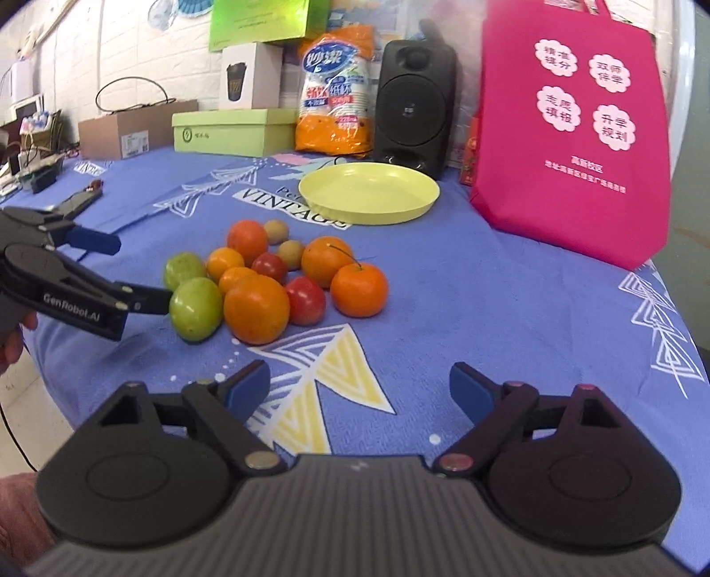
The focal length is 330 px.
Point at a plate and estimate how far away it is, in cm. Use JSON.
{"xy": [368, 193], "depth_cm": 46.3}
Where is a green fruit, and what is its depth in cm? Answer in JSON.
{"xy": [195, 306], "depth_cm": 20.8}
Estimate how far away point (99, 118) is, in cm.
60.3
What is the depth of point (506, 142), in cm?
37.5
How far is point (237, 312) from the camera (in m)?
0.205
